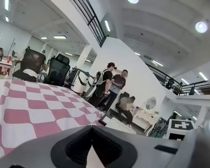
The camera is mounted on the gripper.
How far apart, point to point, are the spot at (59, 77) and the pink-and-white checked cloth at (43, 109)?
1.47 meters.

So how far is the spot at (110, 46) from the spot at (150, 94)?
3.12 meters.

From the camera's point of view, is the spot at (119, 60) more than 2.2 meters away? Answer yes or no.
Yes.

